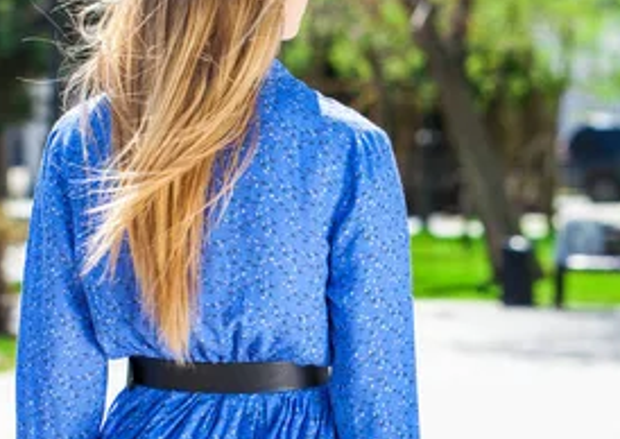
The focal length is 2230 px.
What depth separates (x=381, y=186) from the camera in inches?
119

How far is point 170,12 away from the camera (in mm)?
2967

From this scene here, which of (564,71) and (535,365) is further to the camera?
(564,71)

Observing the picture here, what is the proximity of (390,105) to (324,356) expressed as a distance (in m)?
35.2

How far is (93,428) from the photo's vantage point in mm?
3115

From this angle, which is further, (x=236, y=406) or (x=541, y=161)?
(x=541, y=161)

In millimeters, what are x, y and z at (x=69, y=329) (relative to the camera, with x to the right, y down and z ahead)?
(-334, 152, 3085)

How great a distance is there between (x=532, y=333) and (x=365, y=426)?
50.3 ft

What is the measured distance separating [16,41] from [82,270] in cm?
3246

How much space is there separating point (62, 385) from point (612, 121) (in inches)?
2128

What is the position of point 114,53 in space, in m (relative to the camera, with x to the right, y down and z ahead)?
(-0.27, -0.23, 3.03)

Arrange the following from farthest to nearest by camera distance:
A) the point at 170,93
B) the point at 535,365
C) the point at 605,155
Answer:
the point at 605,155 → the point at 535,365 → the point at 170,93

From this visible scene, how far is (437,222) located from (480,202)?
21.4 m

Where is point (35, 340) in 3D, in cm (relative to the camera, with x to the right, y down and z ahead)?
(-38, 17, 310)

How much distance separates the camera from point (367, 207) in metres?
3.01

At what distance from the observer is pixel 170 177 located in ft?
9.63

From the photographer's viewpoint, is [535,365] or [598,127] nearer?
[535,365]

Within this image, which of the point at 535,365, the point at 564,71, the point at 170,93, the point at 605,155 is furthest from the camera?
the point at 605,155

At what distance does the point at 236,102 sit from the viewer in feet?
9.69

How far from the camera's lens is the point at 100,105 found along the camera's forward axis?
10.2 ft

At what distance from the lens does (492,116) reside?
4378cm

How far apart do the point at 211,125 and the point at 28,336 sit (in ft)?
1.39

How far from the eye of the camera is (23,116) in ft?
120
